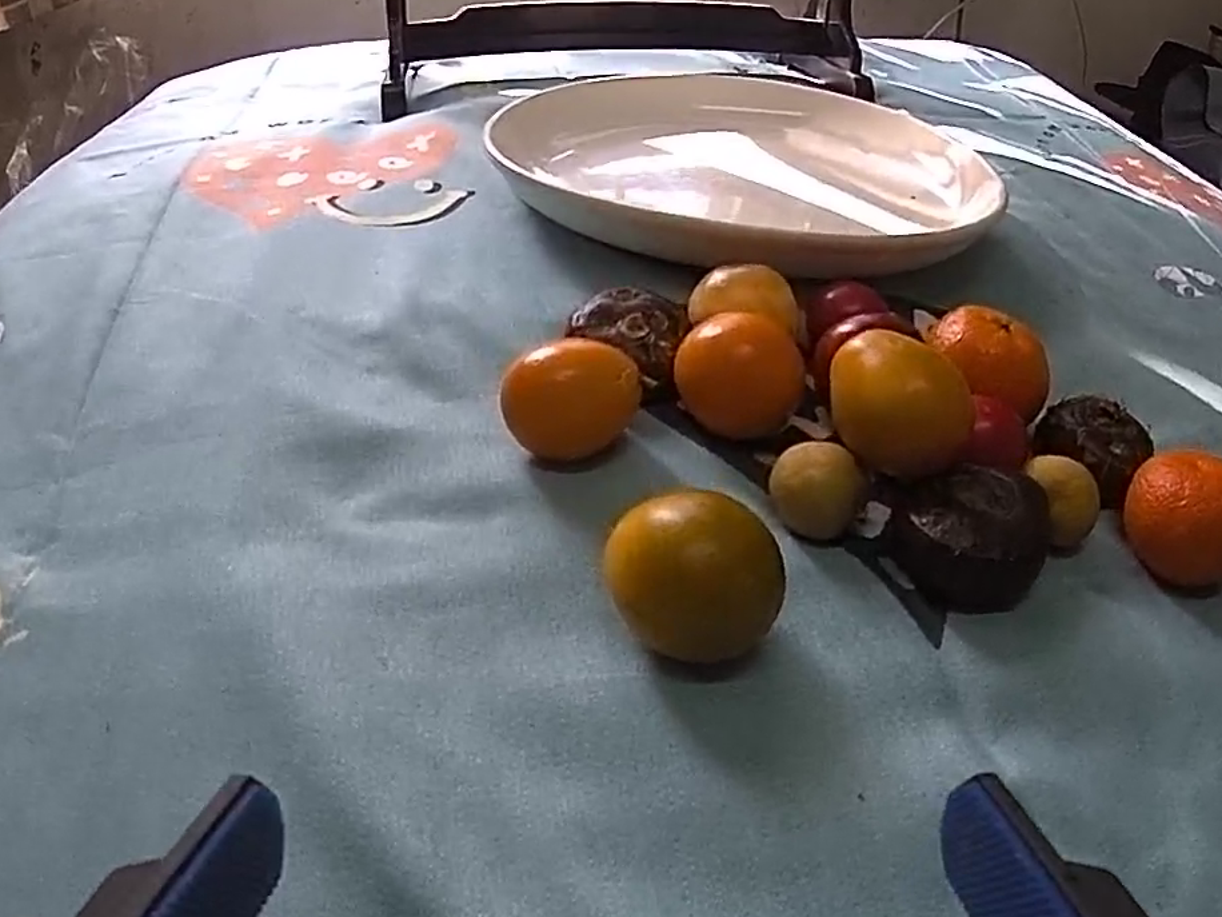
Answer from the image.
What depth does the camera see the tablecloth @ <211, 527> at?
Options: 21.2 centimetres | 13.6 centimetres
21.2 centimetres

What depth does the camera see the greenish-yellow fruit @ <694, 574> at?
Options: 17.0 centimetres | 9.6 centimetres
17.0 centimetres

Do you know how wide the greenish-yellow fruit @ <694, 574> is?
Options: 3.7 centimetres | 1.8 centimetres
3.7 centimetres

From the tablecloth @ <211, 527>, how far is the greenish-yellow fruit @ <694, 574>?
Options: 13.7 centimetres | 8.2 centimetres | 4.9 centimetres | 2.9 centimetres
13.7 centimetres

